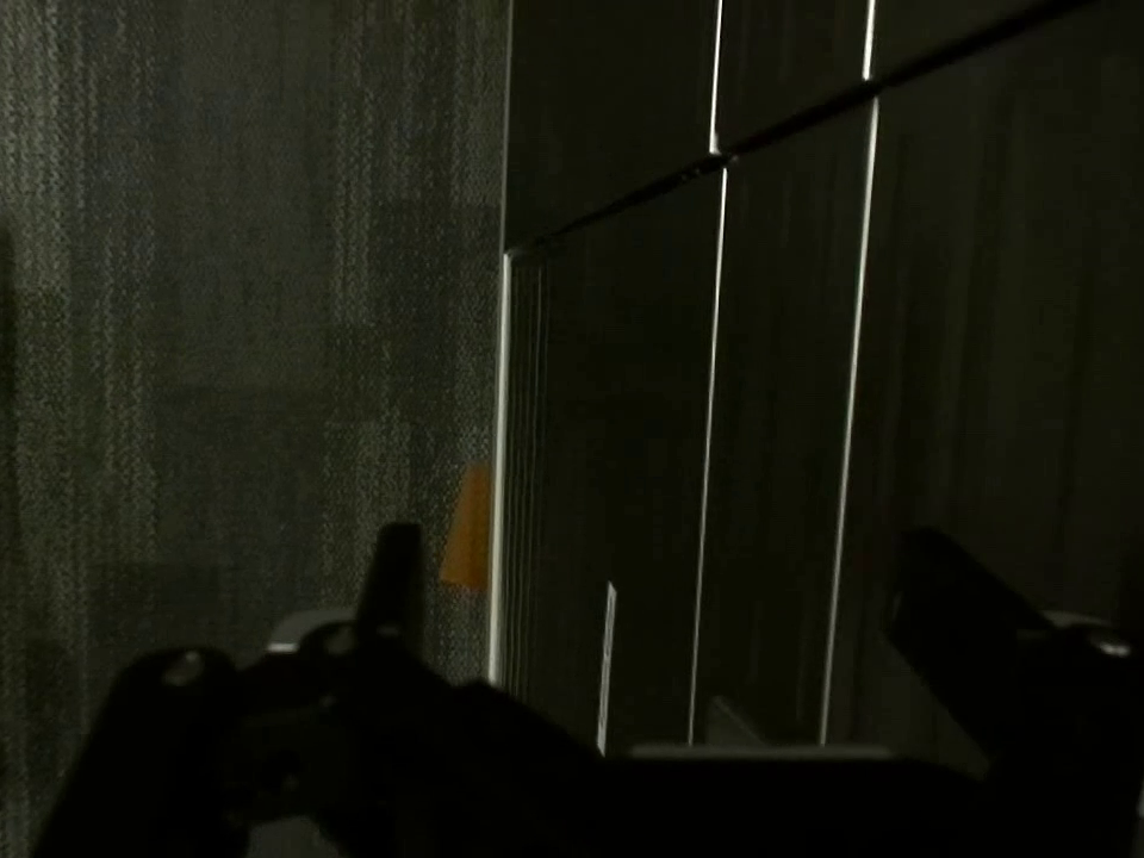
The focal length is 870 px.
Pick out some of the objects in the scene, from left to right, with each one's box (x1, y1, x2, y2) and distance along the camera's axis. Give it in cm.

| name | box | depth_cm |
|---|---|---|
| orange object | [440, 462, 491, 591] | 95.0 |
| dark glossy cabinet | [503, 174, 721, 751] | 46.4 |
| dark glossy cabinet | [505, 0, 717, 248] | 46.4 |
| dark glossy cabinet | [698, 106, 872, 742] | 27.1 |
| dark glossy cabinet | [716, 0, 869, 150] | 27.6 |

